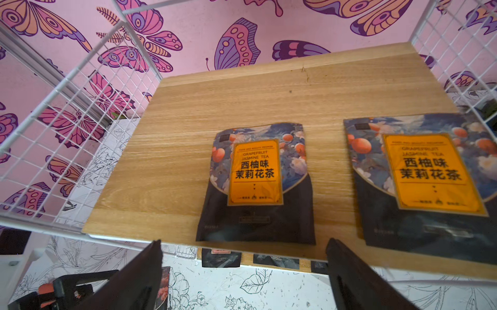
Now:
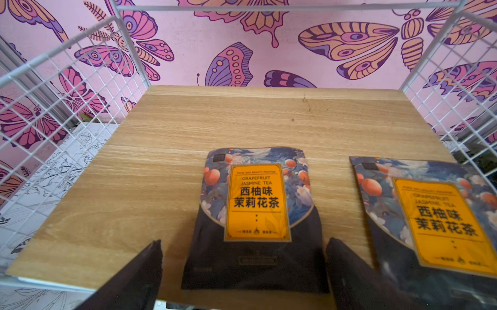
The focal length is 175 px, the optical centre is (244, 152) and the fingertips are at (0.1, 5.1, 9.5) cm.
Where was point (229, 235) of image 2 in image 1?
[231, 201]
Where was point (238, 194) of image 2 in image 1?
[239, 168]
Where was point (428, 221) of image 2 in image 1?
[412, 171]
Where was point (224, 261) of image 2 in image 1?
[227, 220]
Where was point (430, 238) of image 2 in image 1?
[412, 185]
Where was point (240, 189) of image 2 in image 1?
[241, 164]
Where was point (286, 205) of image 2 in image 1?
[281, 174]
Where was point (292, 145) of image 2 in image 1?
[289, 117]
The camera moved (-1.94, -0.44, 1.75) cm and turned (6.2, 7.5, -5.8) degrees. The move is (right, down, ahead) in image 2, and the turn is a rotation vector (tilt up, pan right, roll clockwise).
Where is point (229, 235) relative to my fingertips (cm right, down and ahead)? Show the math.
In image 1: (231, 201)
Lens distortion: small
Without the rotation = (231, 201) rotated by (-6.2, -7.5, 5.8) degrees = (200, 221)
Disparity in x = 200 - 229 = -29 px
Pixels from centre = 200 - 244 = -44 px
Depth = (focal length * move right - pixels from centre * move ahead) / disparity = (175 * (-1.94) - (-44) * 1.75) / (-29) = (-339.5 - (-77)) / (-29) = -262.5 / (-29) = 9.1 cm
Right of the camera: about -0.8 cm
Down from the camera: about 4.1 cm
From the fingertips = (right, down, depth) - fingertips = (-0.8, 4.1, 9.1) - (0.1, 5.1, 9.5) = (-0.9, -1.0, -0.4) cm
Is that point where the fingertips would close? maybe
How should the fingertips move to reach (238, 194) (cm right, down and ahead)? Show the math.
In image 1: (239, 168)
Lens distortion: small
Without the rotation = (239, 168) rotated by (-6.2, -7.5, 5.8) degrees = (213, 186)
Disparity in x = 213 - 238 = -25 px
Pixels from centre = 213 - 244 = -31 px
Depth = (focal length * move right - pixels from centre * move ahead) / disparity = (175 * (-1.94) - (-31) * 1.75) / (-25) = (-339.5 - (-54.25)) / (-25) = -285.25 / (-25) = 11.4 cm
Right of the camera = (x - centre x) * depth / focal length = (238 - 244) * 11.4 / 175 = -0.4 cm
Down from the camera = (y - centre y) * depth / focal length = (194 - 152) * 11.4 / 175 = 2.7 cm
From the fingertips = (right, down, depth) - fingertips = (-0.4, 2.7, 11.4) - (0.1, 5.1, 9.5) = (-0.5, -2.4, 1.9) cm
Is that point where the fingertips would close? no
